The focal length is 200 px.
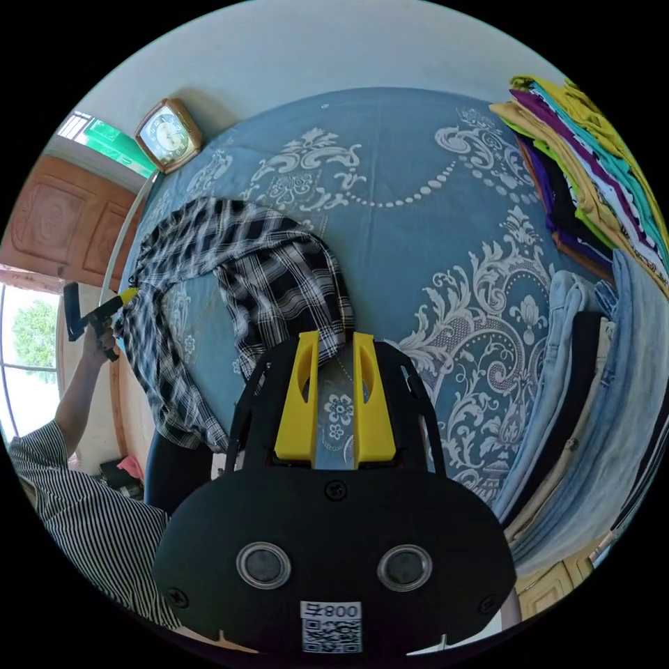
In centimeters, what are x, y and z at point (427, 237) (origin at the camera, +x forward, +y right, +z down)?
(19.4, 10.9, -12.0)

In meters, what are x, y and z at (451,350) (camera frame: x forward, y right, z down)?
(0.179, 0.121, 0.009)

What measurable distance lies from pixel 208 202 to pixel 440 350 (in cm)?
53.3

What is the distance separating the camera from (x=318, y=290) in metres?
0.223

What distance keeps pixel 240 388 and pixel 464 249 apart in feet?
1.112

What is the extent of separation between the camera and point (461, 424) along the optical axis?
6.62 inches

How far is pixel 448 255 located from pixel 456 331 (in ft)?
0.282

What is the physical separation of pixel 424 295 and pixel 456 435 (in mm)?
154

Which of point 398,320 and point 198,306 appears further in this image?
point 198,306

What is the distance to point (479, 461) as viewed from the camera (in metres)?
0.155

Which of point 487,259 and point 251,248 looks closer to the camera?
point 487,259

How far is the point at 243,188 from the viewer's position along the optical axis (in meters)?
0.295

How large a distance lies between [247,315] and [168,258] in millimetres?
374

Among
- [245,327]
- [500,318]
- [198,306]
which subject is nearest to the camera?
[500,318]

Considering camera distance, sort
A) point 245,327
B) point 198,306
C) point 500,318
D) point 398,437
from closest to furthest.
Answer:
point 398,437
point 500,318
point 245,327
point 198,306

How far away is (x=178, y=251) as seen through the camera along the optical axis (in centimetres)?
34.5

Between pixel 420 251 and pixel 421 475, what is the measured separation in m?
0.217

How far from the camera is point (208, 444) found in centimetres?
27.7

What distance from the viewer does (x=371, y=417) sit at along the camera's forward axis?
7.1cm

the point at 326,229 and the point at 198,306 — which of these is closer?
the point at 326,229

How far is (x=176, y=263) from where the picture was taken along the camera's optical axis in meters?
0.341

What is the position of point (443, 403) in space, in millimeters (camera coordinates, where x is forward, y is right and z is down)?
(177, 114, 64)

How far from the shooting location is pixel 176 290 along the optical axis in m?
0.331
